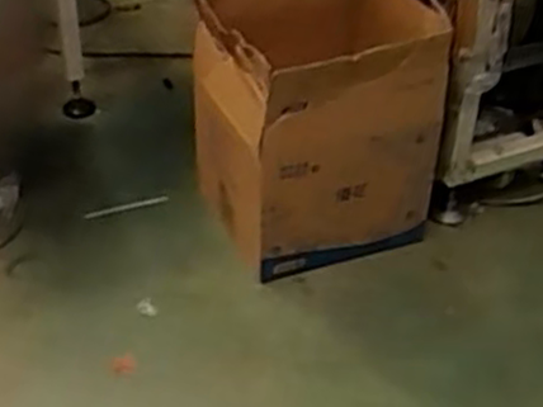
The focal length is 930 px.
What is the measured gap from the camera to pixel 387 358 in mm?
1668

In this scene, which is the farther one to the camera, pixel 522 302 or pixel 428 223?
pixel 428 223

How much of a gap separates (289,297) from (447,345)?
1.011 ft

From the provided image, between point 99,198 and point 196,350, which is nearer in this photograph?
point 196,350

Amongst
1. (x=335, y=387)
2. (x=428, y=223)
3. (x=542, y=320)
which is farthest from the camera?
(x=428, y=223)

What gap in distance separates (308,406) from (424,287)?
395 mm

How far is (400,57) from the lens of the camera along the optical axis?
5.497 ft

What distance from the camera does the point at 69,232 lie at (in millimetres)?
1914

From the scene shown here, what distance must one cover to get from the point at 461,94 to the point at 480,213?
0.38 metres

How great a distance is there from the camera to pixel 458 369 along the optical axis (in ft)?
5.46

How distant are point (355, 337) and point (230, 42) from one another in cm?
58.1

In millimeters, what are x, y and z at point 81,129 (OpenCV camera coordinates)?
(-458, -177, 2230)

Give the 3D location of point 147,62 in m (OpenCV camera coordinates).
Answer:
(-0.330, -0.376, 2.478)

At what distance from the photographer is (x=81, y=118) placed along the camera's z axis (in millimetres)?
2252

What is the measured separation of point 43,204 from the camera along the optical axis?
196.5 cm

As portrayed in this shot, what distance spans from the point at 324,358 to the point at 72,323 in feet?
1.53

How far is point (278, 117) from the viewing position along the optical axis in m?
1.60

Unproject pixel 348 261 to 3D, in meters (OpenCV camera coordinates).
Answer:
(0.154, 0.117, 1.866)

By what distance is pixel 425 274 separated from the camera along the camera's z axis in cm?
185.7

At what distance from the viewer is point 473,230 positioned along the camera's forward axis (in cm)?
203.8

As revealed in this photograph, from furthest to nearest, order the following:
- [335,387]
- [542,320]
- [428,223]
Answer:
[428,223] → [542,320] → [335,387]

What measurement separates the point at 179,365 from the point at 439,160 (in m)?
0.69

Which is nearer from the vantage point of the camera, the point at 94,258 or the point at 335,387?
the point at 335,387
